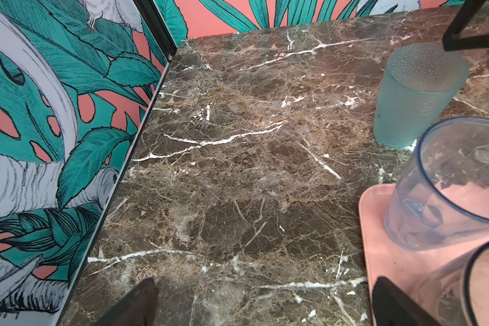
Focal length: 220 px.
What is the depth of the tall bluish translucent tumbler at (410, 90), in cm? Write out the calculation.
True span ≈ 7.7 cm
Edges: (384, 71), (440, 113)
Span in the image = √((440 - 384)² + (113 - 71)²) = 70 px
Depth = focal length × true span / span in the image = 220 × 7.7 / 70 = 24.2 cm
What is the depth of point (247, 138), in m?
0.390
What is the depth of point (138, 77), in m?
0.522
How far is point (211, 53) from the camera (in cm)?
53.3
